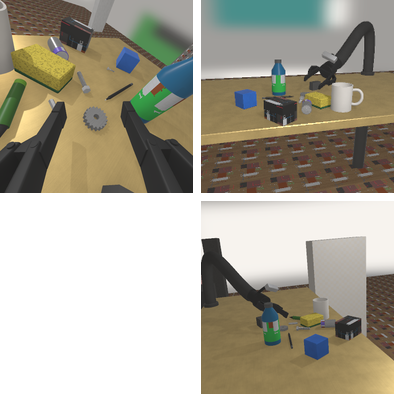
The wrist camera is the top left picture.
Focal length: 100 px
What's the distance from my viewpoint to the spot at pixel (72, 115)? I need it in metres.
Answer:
About 0.169 m.
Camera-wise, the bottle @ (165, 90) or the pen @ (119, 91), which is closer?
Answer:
The bottle is closer.
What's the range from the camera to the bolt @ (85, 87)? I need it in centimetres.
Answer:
20.2 cm or so.
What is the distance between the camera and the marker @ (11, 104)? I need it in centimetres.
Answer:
About 12.9 cm.
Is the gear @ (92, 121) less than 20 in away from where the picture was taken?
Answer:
Yes.
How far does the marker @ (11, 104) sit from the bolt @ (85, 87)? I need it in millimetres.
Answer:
Looks like 117 mm.
